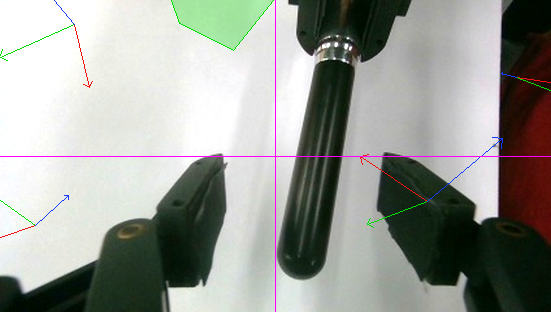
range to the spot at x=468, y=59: 18.0cm
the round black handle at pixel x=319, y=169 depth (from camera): 9.5cm
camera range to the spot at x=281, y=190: 15.9cm
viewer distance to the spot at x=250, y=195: 15.9cm
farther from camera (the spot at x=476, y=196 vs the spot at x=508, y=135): the spot at x=508, y=135
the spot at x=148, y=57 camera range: 18.1cm
